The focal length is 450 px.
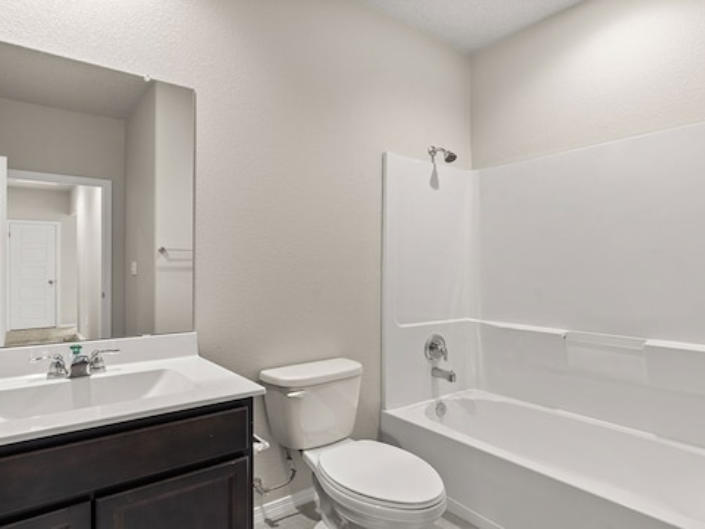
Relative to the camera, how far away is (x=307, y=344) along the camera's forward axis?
7.18 ft

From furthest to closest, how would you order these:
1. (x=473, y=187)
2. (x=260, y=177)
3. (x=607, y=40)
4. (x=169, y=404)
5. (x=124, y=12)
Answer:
(x=473, y=187), (x=607, y=40), (x=260, y=177), (x=124, y=12), (x=169, y=404)

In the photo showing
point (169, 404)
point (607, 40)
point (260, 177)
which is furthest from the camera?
point (607, 40)

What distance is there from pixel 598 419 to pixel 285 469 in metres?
1.58

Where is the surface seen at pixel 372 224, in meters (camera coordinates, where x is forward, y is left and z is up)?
(2.47, -0.11, 0.22)

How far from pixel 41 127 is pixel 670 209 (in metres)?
2.62

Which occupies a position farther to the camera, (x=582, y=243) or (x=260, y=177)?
(x=582, y=243)

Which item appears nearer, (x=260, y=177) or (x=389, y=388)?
(x=260, y=177)

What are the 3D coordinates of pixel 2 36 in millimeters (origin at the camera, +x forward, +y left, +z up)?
(1413, 1152, 750)

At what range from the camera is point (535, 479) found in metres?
1.82

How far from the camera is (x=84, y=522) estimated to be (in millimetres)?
1036

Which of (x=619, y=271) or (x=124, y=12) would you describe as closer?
(x=124, y=12)

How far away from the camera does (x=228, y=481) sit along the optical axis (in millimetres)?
1279

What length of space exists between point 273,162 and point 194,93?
1.45 ft

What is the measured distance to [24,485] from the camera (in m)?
0.96

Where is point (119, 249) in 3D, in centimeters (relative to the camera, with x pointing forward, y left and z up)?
(167, 90, 6)

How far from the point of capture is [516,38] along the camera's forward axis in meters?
2.76

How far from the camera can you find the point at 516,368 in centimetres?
266

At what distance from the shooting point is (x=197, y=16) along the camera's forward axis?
1819 millimetres

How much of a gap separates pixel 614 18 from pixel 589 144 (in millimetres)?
634

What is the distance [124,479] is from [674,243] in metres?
2.36

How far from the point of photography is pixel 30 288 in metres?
1.49

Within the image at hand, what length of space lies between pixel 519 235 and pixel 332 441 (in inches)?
62.9
